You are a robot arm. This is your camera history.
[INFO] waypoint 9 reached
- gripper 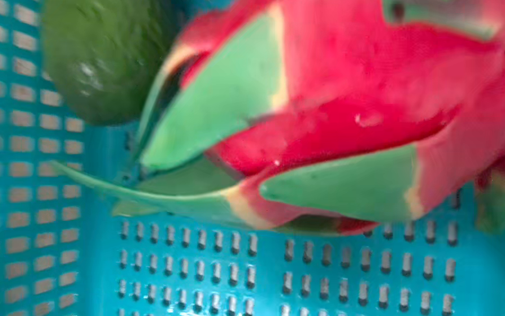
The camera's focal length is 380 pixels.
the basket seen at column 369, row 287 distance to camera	17.6cm
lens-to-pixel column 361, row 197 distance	9.8cm
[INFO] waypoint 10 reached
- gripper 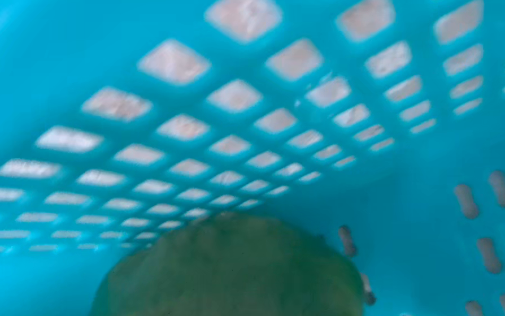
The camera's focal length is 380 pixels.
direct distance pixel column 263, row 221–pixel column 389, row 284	4.8cm
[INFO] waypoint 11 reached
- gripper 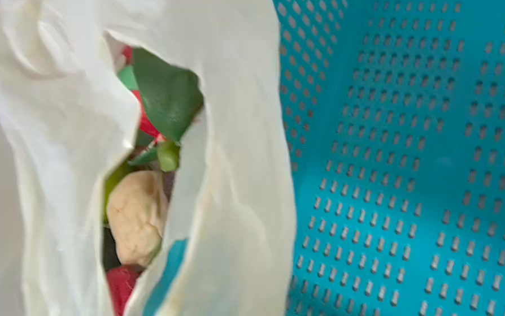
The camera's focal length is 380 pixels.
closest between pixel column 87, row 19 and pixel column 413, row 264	pixel column 87, row 19
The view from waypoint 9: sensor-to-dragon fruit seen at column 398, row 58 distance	8.1cm
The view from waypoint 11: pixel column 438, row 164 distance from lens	27.1cm
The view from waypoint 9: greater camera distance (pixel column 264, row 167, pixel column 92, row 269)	pixel column 92, row 269
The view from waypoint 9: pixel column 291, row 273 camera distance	18.7cm
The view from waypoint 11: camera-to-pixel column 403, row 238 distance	26.7cm
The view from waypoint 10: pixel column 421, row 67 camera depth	6.8cm
